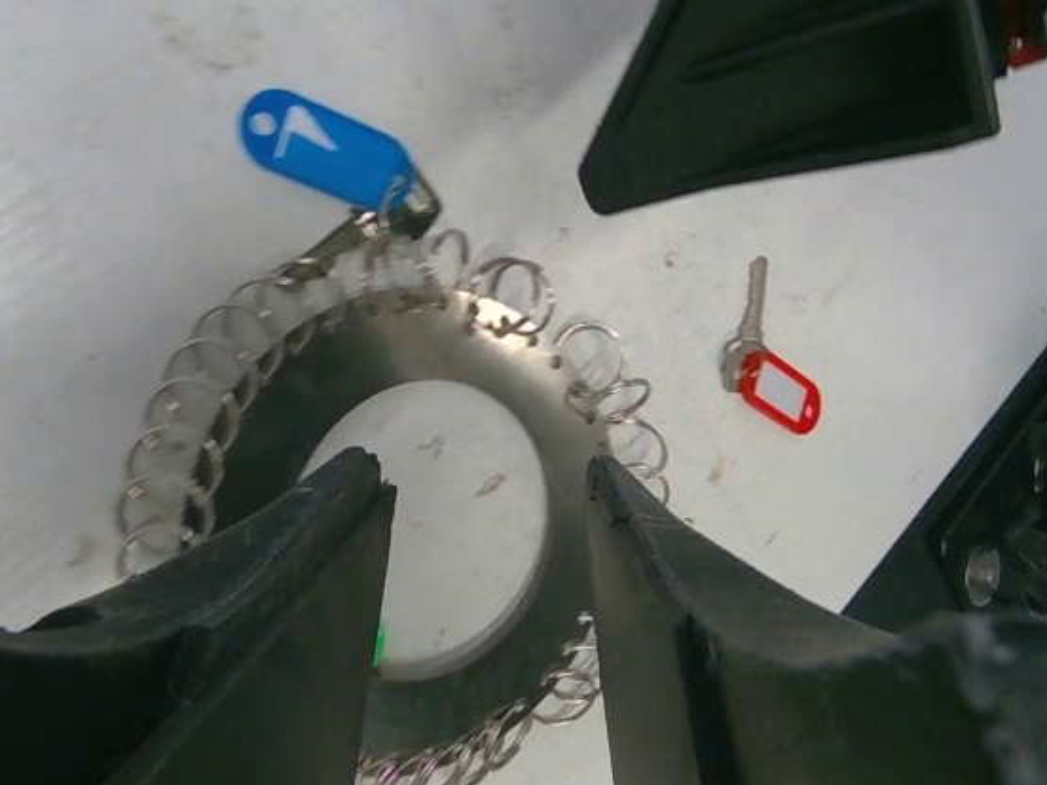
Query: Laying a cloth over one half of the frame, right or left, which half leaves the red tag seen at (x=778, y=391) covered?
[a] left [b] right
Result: [b] right
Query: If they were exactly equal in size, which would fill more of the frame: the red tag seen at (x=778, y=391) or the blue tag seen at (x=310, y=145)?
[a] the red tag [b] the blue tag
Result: [b] the blue tag
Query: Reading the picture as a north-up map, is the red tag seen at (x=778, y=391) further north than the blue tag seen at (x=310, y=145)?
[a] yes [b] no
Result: [b] no
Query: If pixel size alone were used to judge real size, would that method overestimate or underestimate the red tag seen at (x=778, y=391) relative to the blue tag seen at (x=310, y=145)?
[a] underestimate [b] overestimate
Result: [a] underestimate
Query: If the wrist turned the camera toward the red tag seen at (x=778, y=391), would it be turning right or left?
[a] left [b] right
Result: [b] right
